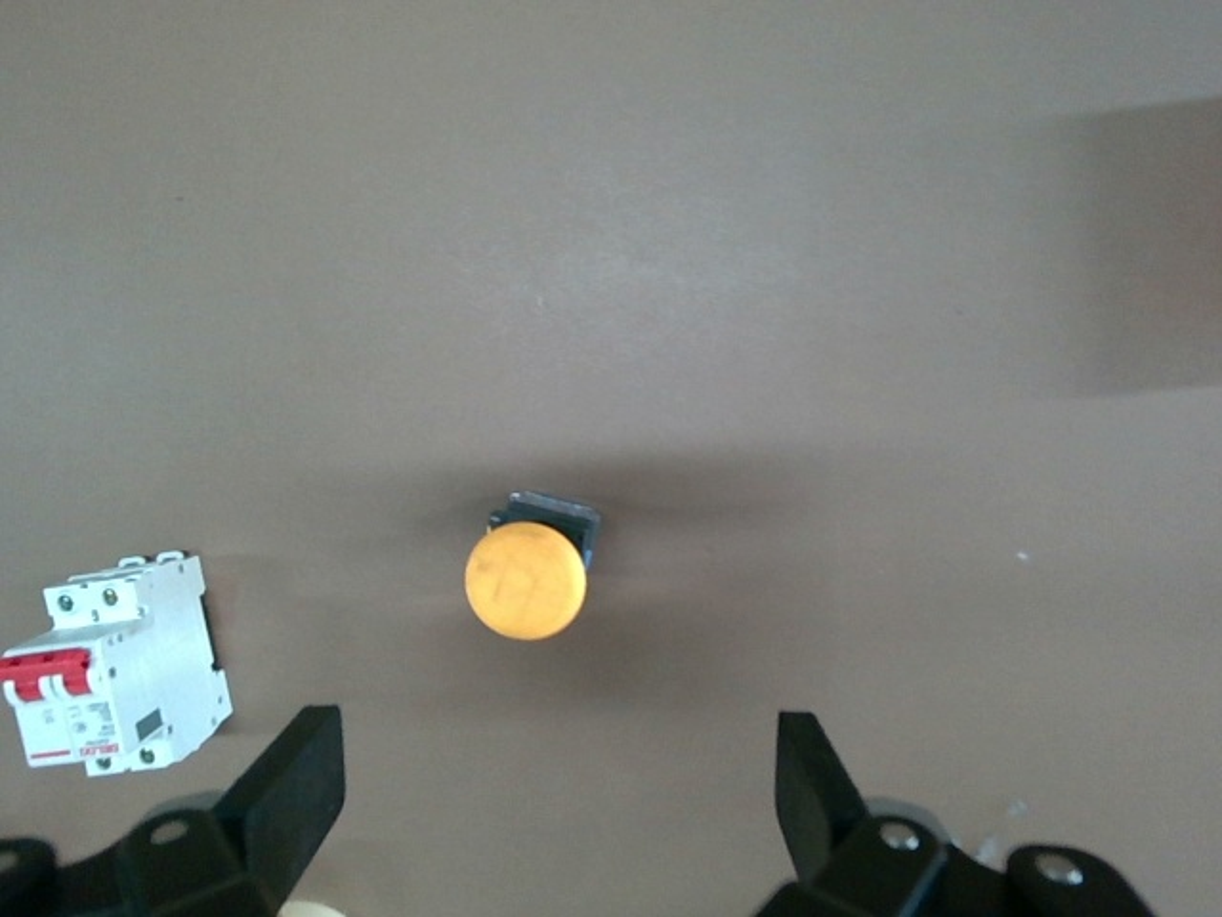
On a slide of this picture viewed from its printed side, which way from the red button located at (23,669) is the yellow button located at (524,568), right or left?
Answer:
right
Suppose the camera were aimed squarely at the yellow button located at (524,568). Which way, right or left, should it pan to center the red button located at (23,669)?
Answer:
left
